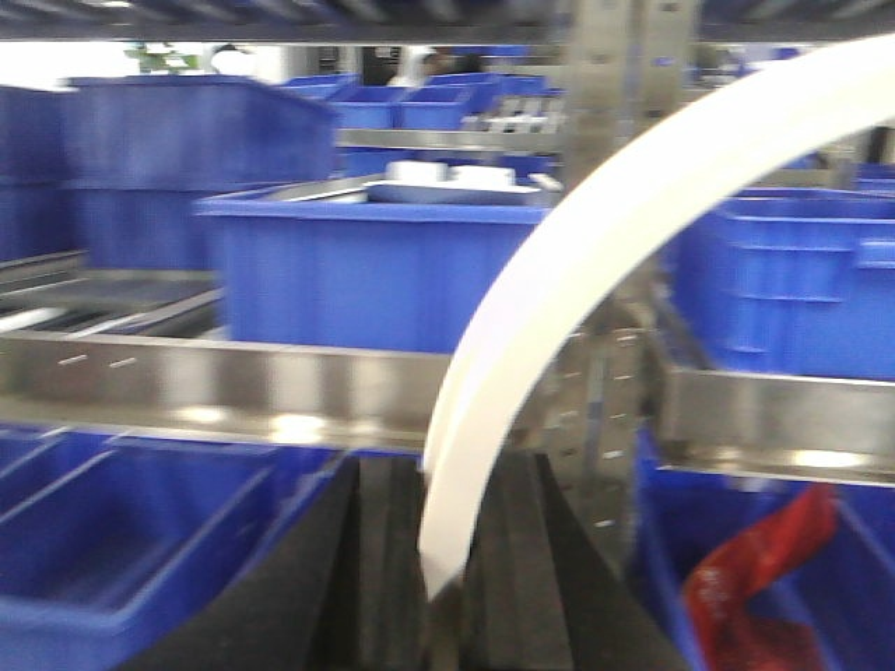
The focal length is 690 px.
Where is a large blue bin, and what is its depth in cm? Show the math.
Position in the image: (381, 276)
Endpoints: (361, 346), (371, 203)
Span in the image = √((371 − 361)² + (346 − 203)²) = 143 px
True span ≈ 15.5 cm
Distance = focal length × true span ÷ span in the image = 690 × 15.5 ÷ 143 = 74.8 cm
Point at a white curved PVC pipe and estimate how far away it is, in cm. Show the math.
Position in the image: (834, 91)
Endpoints: (428, 475), (834, 46)
Span in the image = √((834 − 428)² + (475 − 46)²) = 591 px
True span ≈ 7.6 cm
Distance = focal length × true span ÷ span in the image = 690 × 7.6 ÷ 591 = 8.9 cm
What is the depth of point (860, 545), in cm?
100.8
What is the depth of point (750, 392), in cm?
65.5
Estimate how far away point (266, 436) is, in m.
0.72
